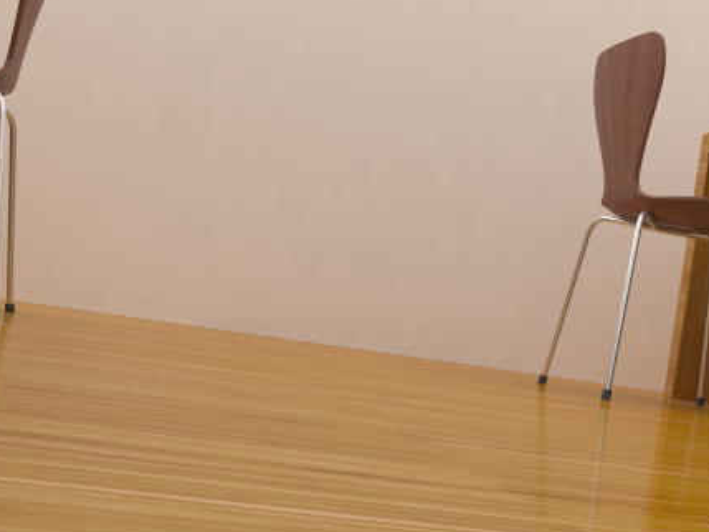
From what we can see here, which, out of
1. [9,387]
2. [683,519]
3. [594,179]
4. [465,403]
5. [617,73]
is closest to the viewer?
[683,519]

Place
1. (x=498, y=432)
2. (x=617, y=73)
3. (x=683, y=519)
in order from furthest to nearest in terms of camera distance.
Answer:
(x=617, y=73), (x=498, y=432), (x=683, y=519)

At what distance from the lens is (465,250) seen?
3749 millimetres

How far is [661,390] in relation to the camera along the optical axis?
3.83 metres

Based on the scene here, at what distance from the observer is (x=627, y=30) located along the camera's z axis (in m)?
3.82

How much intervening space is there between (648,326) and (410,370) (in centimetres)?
132

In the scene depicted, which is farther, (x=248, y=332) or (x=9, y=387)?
(x=248, y=332)

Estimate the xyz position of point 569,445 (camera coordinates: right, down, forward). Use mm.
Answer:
(199, 167, 1345)

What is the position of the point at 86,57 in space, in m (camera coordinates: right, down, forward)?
(-0.63, -0.49, 3.60)

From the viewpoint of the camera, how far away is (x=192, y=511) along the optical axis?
2.07 feet

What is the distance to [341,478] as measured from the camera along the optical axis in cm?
83

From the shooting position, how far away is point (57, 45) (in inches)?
141

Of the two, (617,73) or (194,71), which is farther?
(194,71)

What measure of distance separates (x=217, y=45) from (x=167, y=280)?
582mm

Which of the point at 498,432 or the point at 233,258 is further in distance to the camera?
the point at 233,258

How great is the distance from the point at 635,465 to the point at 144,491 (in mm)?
643

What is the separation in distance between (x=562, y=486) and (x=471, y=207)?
282 cm

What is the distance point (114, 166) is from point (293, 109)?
1.48 ft

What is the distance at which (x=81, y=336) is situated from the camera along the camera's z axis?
2172 millimetres

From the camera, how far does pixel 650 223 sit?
2.80 meters

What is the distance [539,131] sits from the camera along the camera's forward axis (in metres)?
3.78

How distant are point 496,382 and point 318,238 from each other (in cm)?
105

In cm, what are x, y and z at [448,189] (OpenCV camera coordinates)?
(24, -19, 374)
